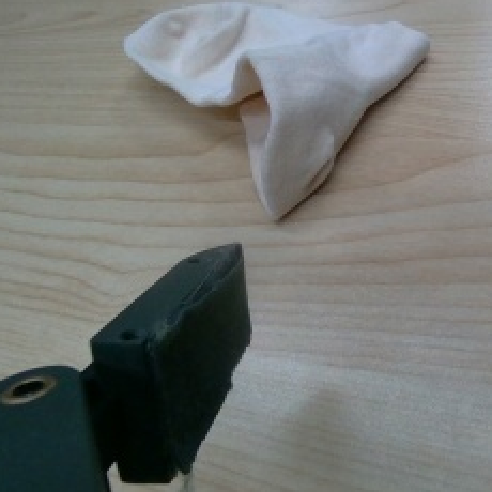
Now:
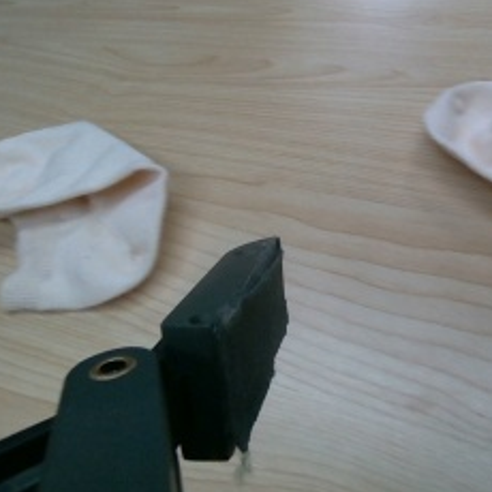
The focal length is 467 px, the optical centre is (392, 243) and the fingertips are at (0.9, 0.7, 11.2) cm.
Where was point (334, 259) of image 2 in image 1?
[20, 179]
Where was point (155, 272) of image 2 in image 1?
out of view
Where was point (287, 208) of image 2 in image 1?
out of view
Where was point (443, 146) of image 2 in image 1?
[141, 65]
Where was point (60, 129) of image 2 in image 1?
out of view
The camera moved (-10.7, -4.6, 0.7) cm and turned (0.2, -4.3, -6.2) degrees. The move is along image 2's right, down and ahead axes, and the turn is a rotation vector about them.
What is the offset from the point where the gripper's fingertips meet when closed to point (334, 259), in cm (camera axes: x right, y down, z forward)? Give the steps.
In image 1: (20, 179)
Lens distortion: small
Corrected for the turn = (20, 179) rotated by (-0.2, 4.3, 6.2) degrees = (83, 148)
Shift in x = 83 - 334 = -251 px
Pixels from centre = 83 - 392 = -309 px
Depth = (focal length * move right - pixels from centre * move ahead) / shift = (467 * (-10.7) - (-309) * 0.7) / (-251) = (-4996.9 - (-216.3)) / (-251) = -4780.6 / (-251) = 19.0 cm
Right of the camera = (x - centre x) * depth / focal length = (334 - 392) * 19.0 / 467 = -2.4 cm
Down from the camera = (y - centre y) * depth / focal length = (259 - 243) * 19.0 / 467 = 0.7 cm
From the fingertips = (right, down, depth) - fingertips = (-2.4, 0.7, 19.0) - (0.9, 0.7, 11.2) = (-3.3, 0.0, 7.8) cm
If I closed now, would that point be between the fingertips? no
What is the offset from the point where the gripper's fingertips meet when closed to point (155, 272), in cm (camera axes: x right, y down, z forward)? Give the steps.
In image 1: out of view, so can't triangulate
Depth by eye ≈ 19.6 cm
Right of the camera ≈ -10.1 cm
Down from the camera ≈ 1.2 cm
From the fingertips = (right, down, depth) - fingertips = (-10.1, 1.2, 19.6) - (0.9, 0.7, 11.2) = (-11.0, 0.5, 8.4) cm
If I closed now, would that point be between the fingertips? no
